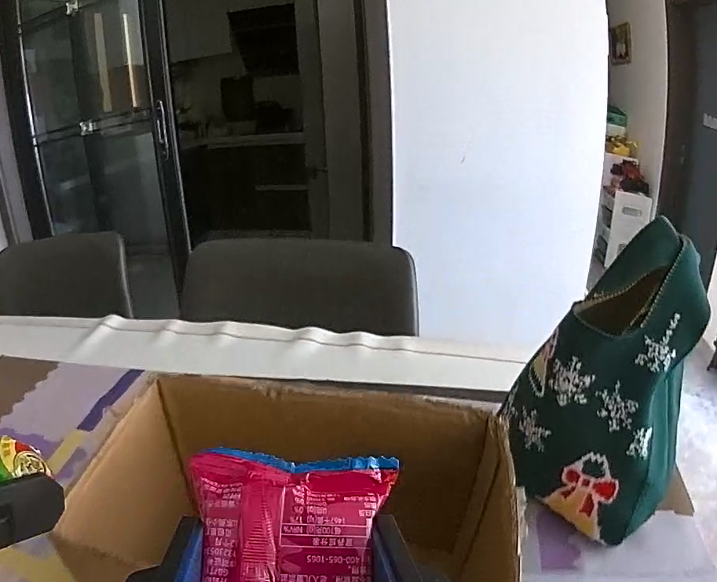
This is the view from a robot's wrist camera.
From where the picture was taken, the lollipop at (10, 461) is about 11.3 cm away.
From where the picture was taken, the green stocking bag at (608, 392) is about 32.8 cm away.
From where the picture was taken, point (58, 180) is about 165.1 cm away.
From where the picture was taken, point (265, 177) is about 340.3 cm away.
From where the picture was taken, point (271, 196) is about 343.6 cm away.
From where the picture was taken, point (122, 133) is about 154.2 cm away.
